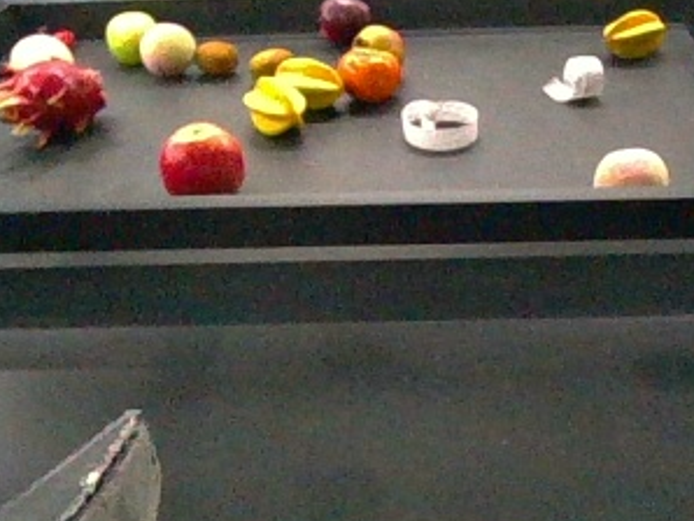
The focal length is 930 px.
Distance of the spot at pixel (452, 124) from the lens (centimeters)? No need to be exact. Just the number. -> 121
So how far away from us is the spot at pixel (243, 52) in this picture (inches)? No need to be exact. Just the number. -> 60
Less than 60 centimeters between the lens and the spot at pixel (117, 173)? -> nope
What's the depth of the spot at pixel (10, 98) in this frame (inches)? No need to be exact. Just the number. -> 48
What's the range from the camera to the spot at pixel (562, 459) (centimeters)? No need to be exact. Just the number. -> 71
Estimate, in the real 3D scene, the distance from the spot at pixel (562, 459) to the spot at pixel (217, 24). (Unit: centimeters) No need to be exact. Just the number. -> 114
